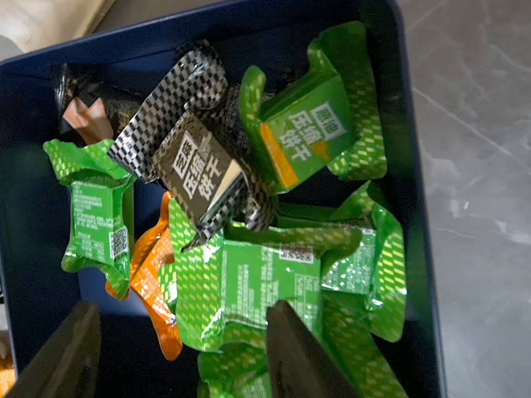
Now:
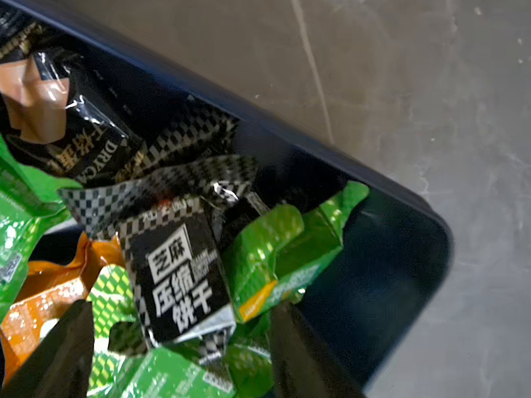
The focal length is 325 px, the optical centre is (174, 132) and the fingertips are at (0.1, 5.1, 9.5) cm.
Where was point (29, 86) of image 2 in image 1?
[82, 114]
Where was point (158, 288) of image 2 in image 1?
[185, 180]
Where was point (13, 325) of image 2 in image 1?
[145, 289]
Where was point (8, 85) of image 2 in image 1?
[73, 120]
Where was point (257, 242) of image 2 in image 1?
[245, 111]
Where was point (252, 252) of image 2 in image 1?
[246, 120]
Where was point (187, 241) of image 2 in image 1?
[191, 139]
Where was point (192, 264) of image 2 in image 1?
[199, 151]
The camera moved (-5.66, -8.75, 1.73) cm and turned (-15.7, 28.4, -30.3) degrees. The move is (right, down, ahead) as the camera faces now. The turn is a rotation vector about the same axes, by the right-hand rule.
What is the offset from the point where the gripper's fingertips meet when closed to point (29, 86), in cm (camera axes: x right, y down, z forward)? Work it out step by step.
Match in image 1: (82, 114)
Lens distortion: small
Without the rotation = (82, 114) rotated by (15.7, -28.4, 30.3) degrees = (-89, -118)
Shift in y = -118 - 86 = -204 px
Pixels from centre = -118 - 132 = -250 px
Depth = (focal length * move down - pixels from centre * move ahead) / shift = (325 * (-8.75) - (-250) * 1.73) / (-204) = (-2843.75 - (-432.5)) / (-204) = -2411.25 / (-204) = 11.8 cm
Right of the camera = (x - centre x) * depth / focal length = (29 - 174) * 11.8 / 325 = -5.3 cm
Down from the camera = (y - centre y) * depth / focal length = (86 - 132) * 11.8 / 325 = -1.7 cm
Offset = (right, down, depth) - fingertips = (-5.3, -1.7, 11.8) - (0.1, 5.1, 9.5) = (-5.4, -6.8, 2.3) cm
Between the fingers? no
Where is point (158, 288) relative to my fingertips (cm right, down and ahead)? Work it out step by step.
Match in image 1: (185, 180)
Lens distortion: small
Without the rotation = (185, 180) rotated by (15.7, -28.4, 30.3) degrees = (15, 45)
Shift in y = 45 - 288 = -243 px
Pixels from centre = 45 - 132 = -87 px
Depth = (focal length * move down - pixels from centre * move ahead) / shift = (325 * (-8.75) - (-87) * 1.73) / (-243) = (-2843.75 - (-150.51)) / (-243) = -2693.24 / (-243) = 11.1 cm
Right of the camera ~ -0.6 cm
Down from the camera ~ 5.0 cm
Offset = (right, down, depth) - fingertips = (-0.6, 5.0, 11.1) - (0.1, 5.1, 9.5) = (-0.7, -0.1, 1.6) cm
Between the fingers? maybe
